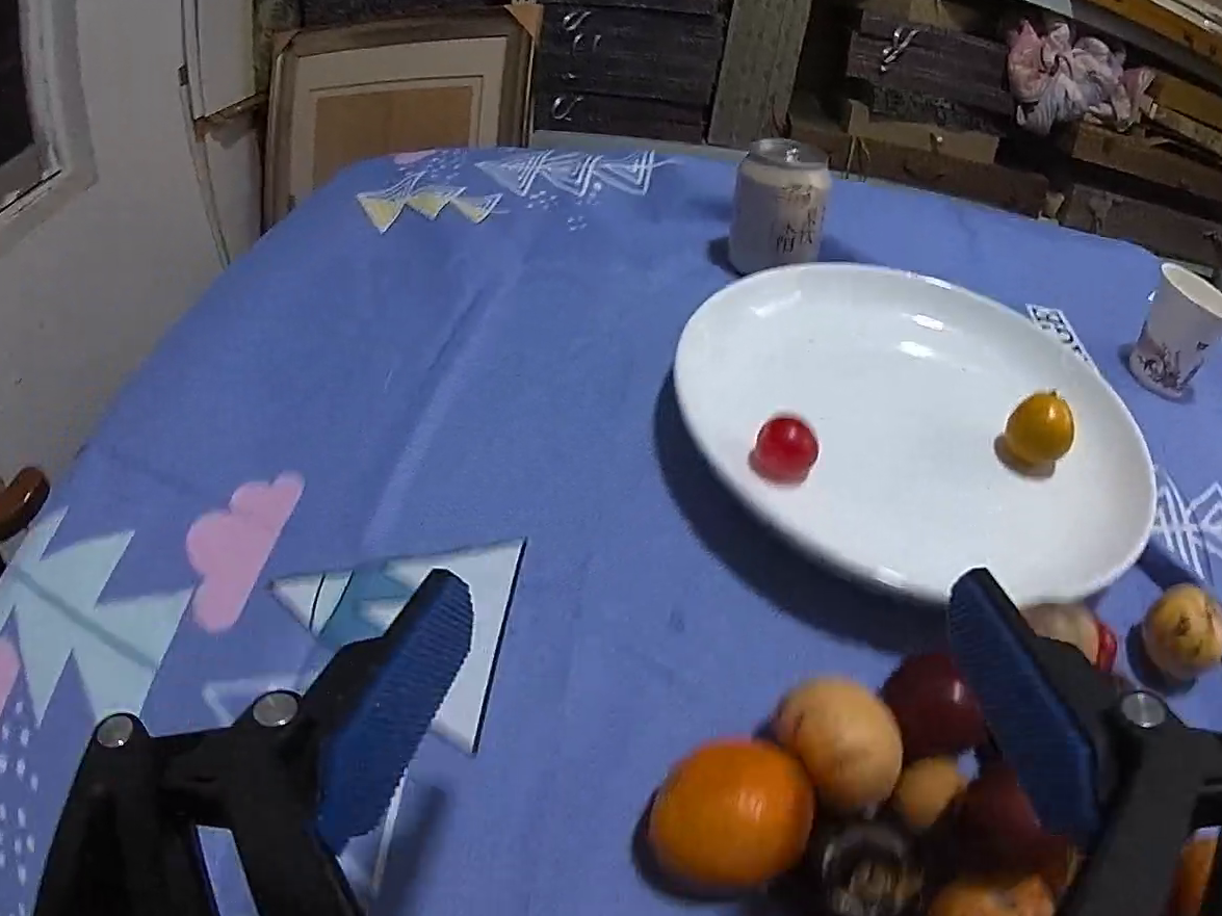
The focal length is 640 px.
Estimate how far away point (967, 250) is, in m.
0.521
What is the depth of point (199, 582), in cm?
19.9
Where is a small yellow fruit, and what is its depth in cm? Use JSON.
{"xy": [1041, 428], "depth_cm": 28.8}
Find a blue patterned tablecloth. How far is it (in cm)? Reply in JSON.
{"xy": [459, 387], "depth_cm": 31.5}
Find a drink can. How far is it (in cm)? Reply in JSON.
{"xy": [781, 205], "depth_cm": 39.8}
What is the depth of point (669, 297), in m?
0.406
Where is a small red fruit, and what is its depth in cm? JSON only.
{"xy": [786, 449], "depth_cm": 27.0}
